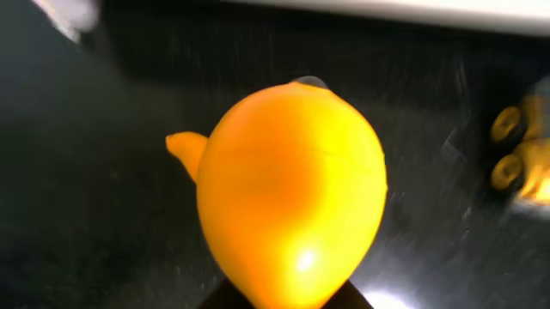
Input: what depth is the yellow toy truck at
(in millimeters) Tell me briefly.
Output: 218 mm.
